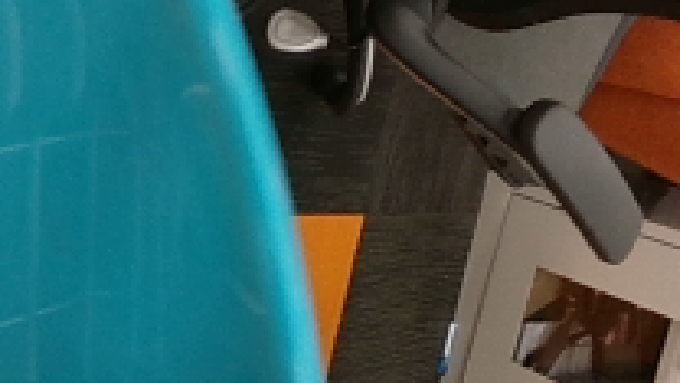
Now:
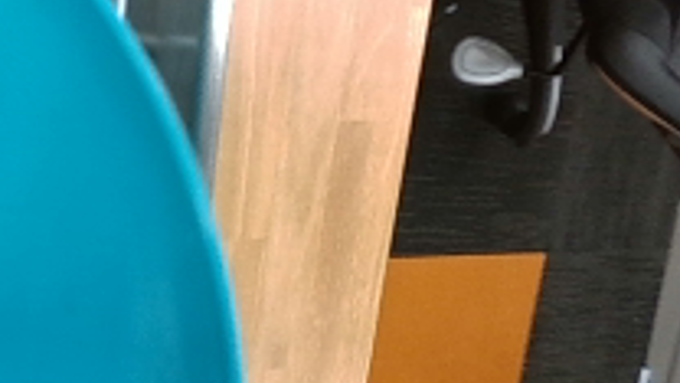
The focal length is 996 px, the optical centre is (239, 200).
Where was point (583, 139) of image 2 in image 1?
[400, 110]
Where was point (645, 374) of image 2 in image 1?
[453, 328]
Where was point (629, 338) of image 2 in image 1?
[439, 295]
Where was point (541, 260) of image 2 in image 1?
[359, 221]
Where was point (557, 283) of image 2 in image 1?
[373, 242]
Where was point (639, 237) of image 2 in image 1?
[449, 203]
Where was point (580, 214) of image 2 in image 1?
[396, 179]
